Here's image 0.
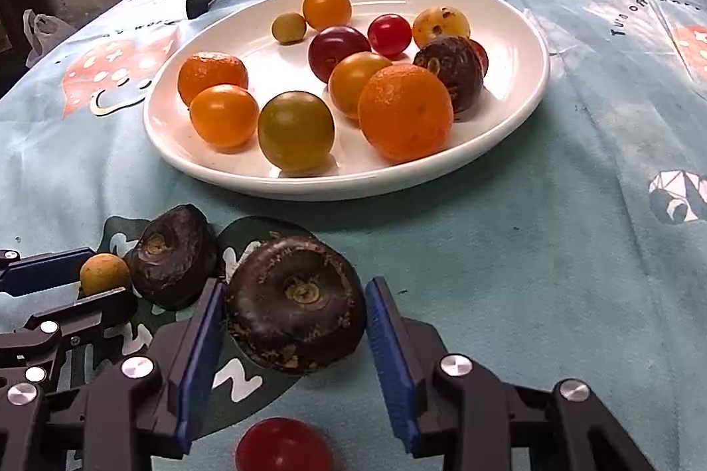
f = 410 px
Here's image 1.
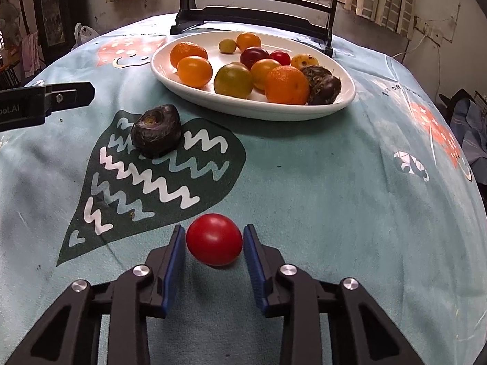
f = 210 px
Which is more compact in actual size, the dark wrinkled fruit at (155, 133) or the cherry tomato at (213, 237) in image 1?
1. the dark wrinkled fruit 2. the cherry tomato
2
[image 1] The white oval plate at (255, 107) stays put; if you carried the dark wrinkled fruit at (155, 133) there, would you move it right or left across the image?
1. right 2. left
1
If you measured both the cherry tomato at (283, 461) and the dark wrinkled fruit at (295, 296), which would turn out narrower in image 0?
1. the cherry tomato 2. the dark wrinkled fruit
1
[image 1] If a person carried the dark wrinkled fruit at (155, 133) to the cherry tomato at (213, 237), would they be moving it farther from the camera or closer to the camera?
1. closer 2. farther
1
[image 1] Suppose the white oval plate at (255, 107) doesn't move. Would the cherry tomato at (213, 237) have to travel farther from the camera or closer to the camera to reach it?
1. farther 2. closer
1
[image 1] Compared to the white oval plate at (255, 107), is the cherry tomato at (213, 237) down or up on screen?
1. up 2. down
2
